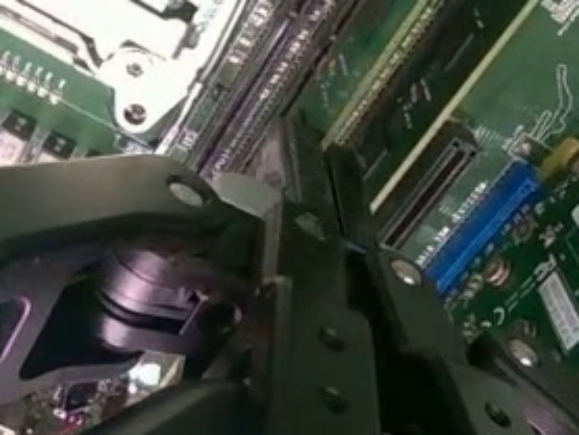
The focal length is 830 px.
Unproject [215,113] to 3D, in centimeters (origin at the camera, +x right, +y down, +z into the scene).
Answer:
(-1.7, -2.4, 19.3)

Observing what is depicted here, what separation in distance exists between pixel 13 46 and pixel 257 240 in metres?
0.093

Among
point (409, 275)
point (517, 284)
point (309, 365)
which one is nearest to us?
point (309, 365)

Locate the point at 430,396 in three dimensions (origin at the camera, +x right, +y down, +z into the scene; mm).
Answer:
(18, 22, 104)

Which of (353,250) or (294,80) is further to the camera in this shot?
(294,80)

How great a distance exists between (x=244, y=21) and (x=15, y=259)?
0.348 ft

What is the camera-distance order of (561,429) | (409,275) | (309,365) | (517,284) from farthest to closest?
1. (517,284)
2. (409,275)
3. (561,429)
4. (309,365)

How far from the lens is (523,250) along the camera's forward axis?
18.4 centimetres

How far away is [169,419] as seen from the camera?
0.272 ft

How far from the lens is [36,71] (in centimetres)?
18.9

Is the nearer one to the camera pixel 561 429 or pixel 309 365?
pixel 309 365

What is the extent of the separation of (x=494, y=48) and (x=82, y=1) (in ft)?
0.282

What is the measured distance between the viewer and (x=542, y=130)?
196 millimetres

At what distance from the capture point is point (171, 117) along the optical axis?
7.64 inches

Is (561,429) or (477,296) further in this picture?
(477,296)

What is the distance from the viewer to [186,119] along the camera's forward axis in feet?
0.637

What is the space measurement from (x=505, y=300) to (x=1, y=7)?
127mm

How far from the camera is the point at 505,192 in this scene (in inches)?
7.84

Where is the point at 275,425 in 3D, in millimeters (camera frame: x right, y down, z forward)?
(-1, 20, 80)

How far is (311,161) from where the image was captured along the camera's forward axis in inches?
6.25

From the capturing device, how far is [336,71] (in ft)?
0.607

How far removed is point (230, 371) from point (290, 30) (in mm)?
102
